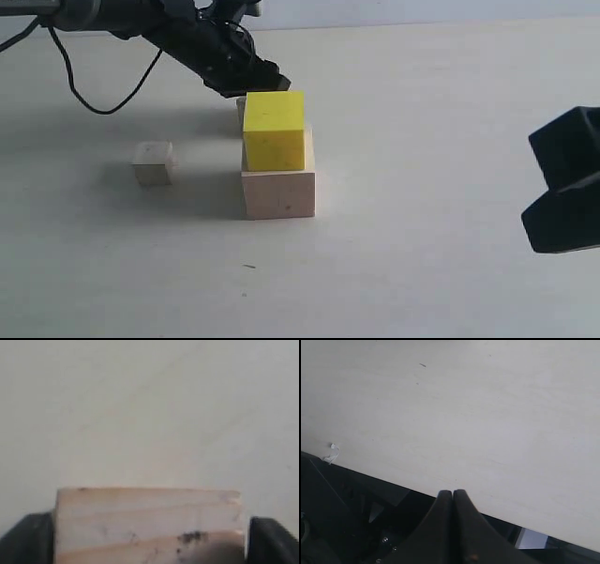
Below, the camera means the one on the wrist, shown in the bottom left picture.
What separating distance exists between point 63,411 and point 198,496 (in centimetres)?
7.6

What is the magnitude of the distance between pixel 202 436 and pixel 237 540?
0.261 ft

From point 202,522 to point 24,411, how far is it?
0.086 m

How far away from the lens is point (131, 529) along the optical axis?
0.108 meters

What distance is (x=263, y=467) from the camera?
18.0 centimetres

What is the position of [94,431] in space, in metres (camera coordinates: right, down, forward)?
(-0.020, -0.008, 0.172)

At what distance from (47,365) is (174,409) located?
0.050 m

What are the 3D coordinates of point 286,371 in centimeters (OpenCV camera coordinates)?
(5.5, -3.3, 18.9)

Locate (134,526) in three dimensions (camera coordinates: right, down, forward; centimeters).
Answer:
(-0.3, 1.7, 10.9)

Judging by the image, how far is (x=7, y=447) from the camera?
0.167 metres

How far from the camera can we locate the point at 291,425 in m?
0.185

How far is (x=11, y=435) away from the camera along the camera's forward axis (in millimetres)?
167

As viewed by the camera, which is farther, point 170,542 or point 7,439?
point 7,439

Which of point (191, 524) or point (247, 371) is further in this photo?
point (247, 371)

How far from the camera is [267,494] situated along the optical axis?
0.585 ft

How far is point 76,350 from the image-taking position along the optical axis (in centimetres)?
17.7

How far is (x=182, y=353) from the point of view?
0.602 feet

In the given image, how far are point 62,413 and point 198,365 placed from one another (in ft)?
0.185

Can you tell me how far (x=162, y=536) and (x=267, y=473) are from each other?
0.083 m

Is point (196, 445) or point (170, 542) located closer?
point (170, 542)

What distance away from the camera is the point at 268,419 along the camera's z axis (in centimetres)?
18.4
